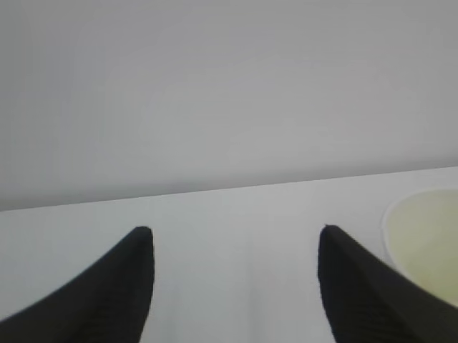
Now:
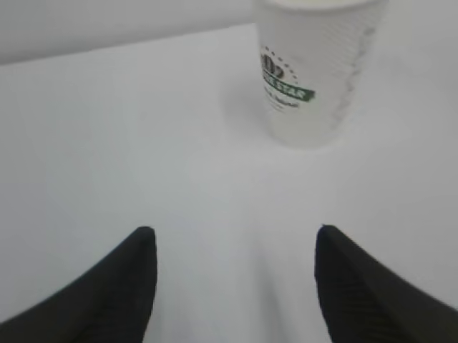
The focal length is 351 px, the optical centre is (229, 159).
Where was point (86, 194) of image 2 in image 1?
out of view
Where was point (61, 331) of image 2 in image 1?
on the gripper
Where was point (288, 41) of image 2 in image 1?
hidden
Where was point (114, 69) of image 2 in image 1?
[210, 226]
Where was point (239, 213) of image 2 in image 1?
out of view
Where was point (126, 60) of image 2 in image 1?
[221, 215]
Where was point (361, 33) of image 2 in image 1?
out of view
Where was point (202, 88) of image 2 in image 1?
[302, 269]
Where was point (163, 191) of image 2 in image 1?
out of view
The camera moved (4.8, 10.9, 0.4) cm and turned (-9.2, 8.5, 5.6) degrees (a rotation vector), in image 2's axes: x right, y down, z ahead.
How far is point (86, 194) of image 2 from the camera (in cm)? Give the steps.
In image 1: out of view, so can't triangulate
Depth by eye ≈ 25.2 cm
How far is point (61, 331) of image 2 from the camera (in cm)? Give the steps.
In image 1: it moves with the camera, so can't triangulate
Depth by eye ≈ 6.4 cm
